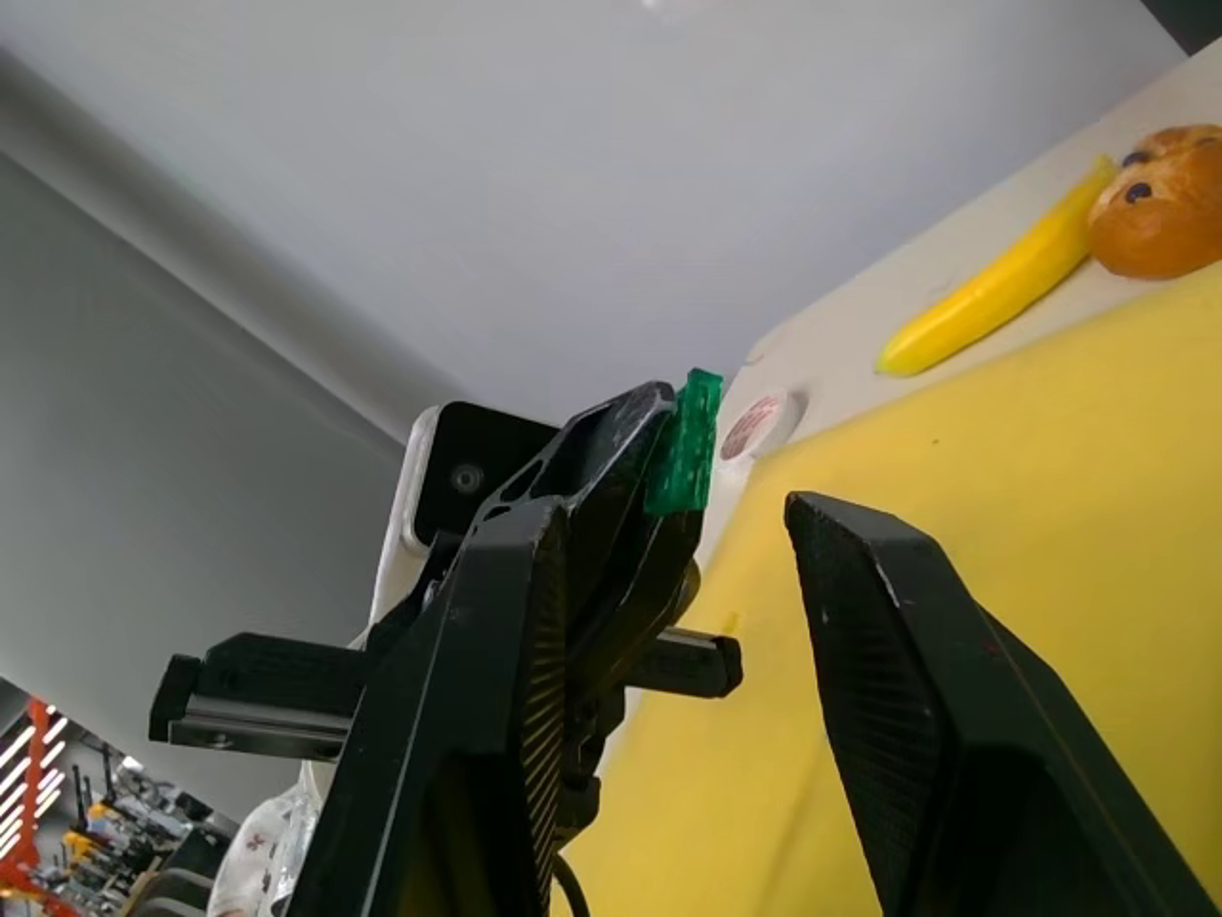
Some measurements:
> Tell me the actual length of the green fuse. Give it in centimetres. Roughly is fine. Answer in JSON.
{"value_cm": 2}
